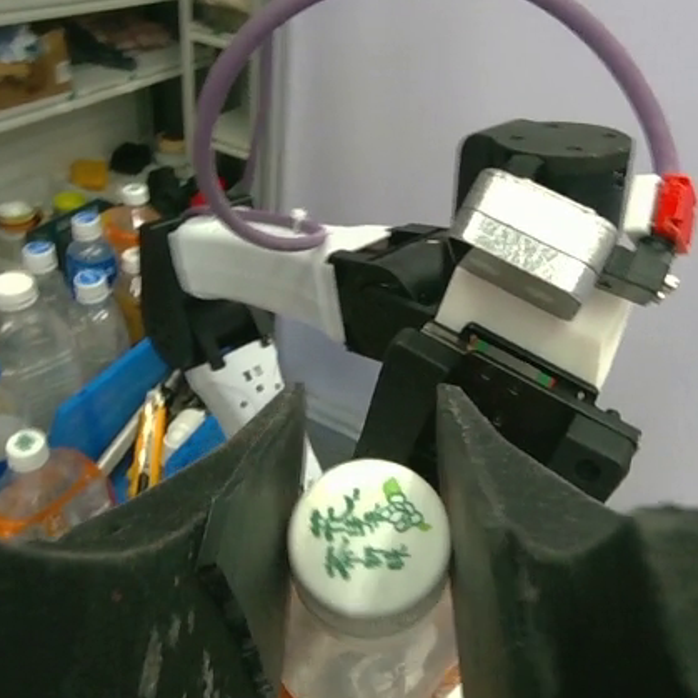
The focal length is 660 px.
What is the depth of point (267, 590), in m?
0.106
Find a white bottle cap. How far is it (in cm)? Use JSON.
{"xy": [27, 447], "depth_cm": 55.1}
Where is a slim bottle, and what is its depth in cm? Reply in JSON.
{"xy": [370, 622], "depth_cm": 10.2}
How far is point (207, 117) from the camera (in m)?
0.247
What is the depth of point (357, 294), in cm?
34.0
